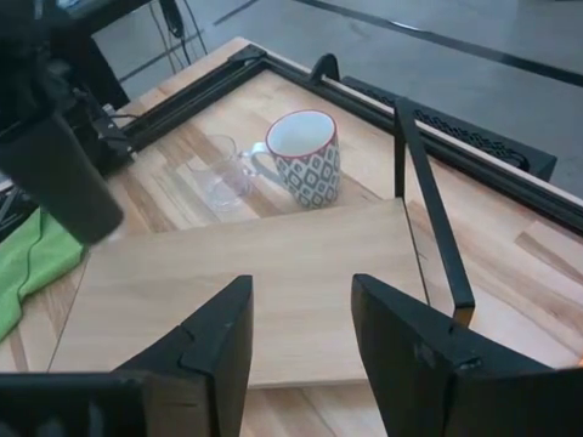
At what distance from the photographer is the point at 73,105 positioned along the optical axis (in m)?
0.593

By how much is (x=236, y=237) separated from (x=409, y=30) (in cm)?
236.3

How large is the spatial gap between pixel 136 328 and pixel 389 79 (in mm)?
2058

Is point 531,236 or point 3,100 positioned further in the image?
point 531,236

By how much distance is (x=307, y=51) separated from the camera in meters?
2.530

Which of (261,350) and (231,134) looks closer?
(261,350)

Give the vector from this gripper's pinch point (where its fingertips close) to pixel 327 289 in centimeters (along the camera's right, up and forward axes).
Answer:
(3.3, -5.3, 29.5)

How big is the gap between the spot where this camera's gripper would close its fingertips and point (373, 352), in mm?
27

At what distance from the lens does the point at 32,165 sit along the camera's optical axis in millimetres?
340

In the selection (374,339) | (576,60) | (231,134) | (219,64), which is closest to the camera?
(374,339)

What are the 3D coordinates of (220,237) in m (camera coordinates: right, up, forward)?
(-0.087, -0.023, 0.477)

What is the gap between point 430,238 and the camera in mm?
465

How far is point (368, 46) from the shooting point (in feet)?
7.889

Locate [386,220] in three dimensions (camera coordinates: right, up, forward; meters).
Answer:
(0.104, -0.002, 0.440)

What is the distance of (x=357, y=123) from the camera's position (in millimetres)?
617

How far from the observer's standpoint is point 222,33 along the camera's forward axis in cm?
297.6

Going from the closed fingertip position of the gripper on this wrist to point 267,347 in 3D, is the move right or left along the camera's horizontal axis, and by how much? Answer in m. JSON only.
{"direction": "left", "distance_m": 0.026}

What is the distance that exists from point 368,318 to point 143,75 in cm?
246.5

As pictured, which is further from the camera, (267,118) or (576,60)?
(576,60)

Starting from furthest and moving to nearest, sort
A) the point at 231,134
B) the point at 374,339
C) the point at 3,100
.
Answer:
1. the point at 231,134
2. the point at 3,100
3. the point at 374,339

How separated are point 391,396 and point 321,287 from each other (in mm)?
327

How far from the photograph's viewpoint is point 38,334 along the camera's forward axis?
502 millimetres

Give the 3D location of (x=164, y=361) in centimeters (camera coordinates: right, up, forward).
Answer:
(-1.9, -2.2, 5.9)

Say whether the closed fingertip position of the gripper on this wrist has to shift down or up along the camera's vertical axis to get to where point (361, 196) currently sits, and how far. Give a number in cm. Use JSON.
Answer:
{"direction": "up", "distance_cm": 4.9}

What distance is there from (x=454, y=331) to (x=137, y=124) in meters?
0.766

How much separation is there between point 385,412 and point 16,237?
0.718 m

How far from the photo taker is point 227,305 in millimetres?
82
